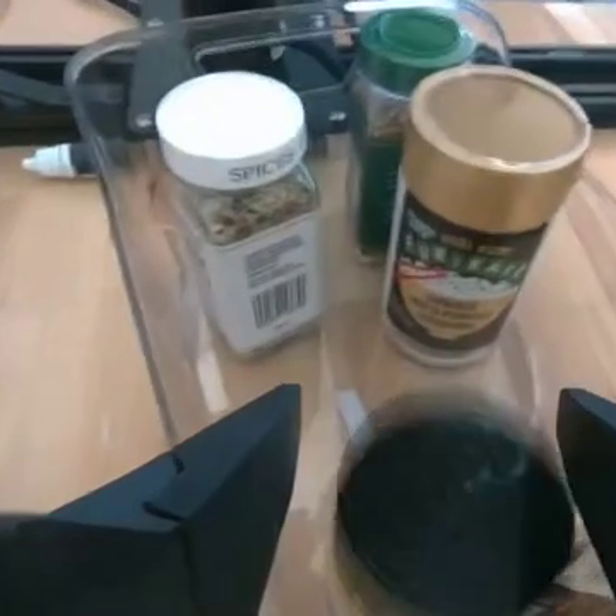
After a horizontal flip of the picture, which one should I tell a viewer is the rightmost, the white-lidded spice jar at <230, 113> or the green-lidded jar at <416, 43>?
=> The white-lidded spice jar.
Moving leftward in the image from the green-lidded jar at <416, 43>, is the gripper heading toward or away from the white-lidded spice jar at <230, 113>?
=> Toward.
